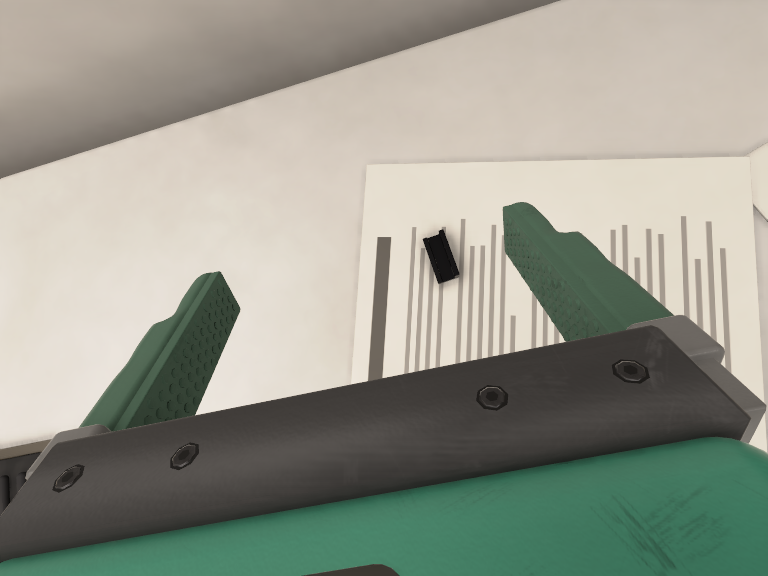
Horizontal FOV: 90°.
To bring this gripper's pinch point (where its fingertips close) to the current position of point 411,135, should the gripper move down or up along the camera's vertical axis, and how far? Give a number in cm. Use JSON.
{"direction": "up", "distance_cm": 18.1}

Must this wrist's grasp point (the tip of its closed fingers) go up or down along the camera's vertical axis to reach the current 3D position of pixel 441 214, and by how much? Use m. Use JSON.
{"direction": "up", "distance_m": 0.077}

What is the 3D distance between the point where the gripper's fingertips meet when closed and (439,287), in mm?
304

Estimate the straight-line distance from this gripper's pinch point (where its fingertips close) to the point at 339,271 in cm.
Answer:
32.6

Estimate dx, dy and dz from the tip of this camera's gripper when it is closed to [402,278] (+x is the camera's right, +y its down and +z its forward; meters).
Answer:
(0.030, 0.000, 0.304)

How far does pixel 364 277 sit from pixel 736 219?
40.3cm

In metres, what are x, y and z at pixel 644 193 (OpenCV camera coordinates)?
(0.286, -0.104, 0.420)

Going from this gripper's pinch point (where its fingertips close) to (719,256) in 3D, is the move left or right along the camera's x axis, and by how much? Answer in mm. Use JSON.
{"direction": "right", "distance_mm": 358}

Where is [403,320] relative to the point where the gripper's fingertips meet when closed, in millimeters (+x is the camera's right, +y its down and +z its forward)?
(31, 49, 297)

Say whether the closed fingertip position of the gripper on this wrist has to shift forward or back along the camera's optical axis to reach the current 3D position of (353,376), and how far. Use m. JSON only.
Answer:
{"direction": "forward", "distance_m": 0.299}

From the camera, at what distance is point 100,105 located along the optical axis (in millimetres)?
626

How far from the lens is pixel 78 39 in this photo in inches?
20.02

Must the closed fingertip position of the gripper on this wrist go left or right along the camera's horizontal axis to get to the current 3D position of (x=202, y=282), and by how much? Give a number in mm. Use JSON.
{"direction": "left", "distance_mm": 60}

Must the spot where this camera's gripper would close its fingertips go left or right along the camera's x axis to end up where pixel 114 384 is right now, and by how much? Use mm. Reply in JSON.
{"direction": "left", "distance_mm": 65}

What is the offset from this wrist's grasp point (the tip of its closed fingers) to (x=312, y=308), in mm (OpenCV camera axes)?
(-81, 36, 322)

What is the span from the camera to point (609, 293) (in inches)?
3.53

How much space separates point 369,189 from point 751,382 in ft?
1.479

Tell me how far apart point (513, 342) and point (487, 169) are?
205 mm

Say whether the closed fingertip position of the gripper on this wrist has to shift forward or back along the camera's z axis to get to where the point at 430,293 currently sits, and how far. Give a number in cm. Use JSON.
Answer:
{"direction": "forward", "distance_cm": 29.6}

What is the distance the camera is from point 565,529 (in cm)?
4.2
